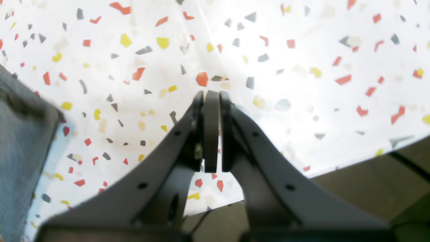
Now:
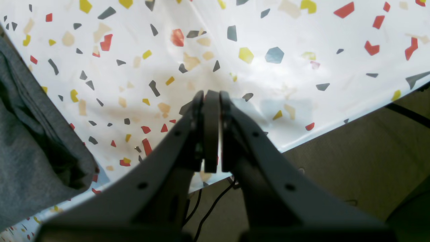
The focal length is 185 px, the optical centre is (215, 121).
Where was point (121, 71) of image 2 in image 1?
[146, 98]
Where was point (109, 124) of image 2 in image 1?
[125, 143]
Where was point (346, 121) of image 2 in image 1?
[336, 167]
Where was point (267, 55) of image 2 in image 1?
[277, 105]
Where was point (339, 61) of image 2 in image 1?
[335, 118]
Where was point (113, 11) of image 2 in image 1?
[150, 49]
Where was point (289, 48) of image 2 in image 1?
[295, 100]
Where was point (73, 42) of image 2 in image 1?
[107, 69]
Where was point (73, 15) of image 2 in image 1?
[112, 47]
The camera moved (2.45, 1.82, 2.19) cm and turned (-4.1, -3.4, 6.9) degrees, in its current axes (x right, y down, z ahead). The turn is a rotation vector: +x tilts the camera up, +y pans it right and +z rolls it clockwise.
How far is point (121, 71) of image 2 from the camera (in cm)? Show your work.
In image 1: (146, 98)
Lens distortion: small
With the camera's turn undone = (146, 98) rotated by (4.1, 3.4, -6.9) degrees = (155, 93)
Parallax in x = 155 − 121 = 34 px
Pixels from centre = 155 − 215 = -60 px
Depth = (focal length × move right − pixels from centre × move ahead) ÷ parallax = (185 × 2.45 − (-60) × 2.19) ÷ 34 = (453.25 − (-131.4)) ÷ 34 = 584.65 ÷ 34 = 17.2 cm
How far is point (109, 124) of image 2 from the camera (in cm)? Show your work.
In image 1: (125, 143)
Lens distortion: small
With the camera's turn undone = (125, 143) rotated by (4.1, 3.4, -6.9) degrees = (141, 139)
Parallax in x = 141 − 109 = 32 px
Pixels from centre = 141 − 215 = -74 px
Depth = (focal length × move right − pixels from centre × move ahead) ÷ parallax = (185 × 2.45 − (-74) × 2.19) ÷ 32 = (453.25 − (-162.06)) ÷ 32 = 615.31 ÷ 32 = 19.2 cm
